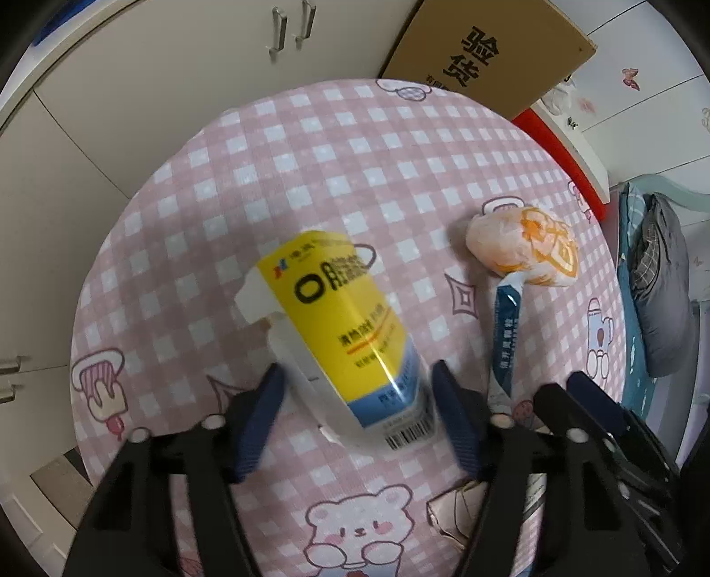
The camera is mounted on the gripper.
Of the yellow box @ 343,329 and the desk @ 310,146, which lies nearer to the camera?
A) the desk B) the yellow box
B
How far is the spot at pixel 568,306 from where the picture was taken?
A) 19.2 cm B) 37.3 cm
A
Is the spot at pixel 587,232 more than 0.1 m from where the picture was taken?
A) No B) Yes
B
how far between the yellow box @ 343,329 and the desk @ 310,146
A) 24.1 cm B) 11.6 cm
B
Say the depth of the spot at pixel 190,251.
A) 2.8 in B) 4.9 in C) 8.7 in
B
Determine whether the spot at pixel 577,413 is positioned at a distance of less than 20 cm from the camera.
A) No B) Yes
B
